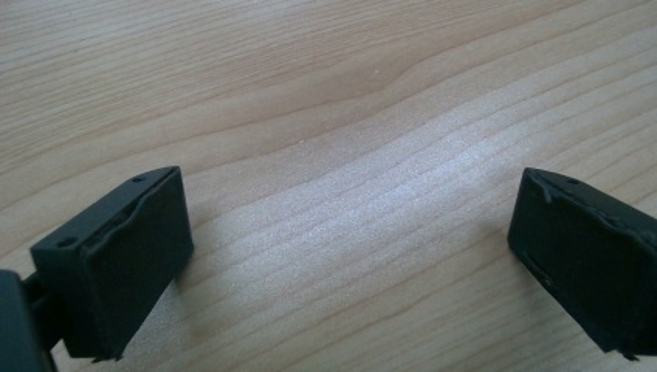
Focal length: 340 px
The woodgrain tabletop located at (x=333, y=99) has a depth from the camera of 116mm.
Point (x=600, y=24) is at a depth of 133mm.
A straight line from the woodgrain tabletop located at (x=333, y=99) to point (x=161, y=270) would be 75mm long.
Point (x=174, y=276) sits 86mm from the camera.
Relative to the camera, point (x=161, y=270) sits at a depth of 75mm.
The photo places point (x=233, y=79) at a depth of 118mm.
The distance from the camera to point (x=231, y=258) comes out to 95mm.
